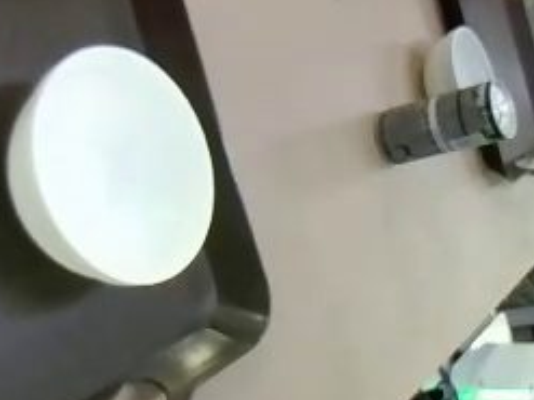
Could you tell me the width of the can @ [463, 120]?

48 mm

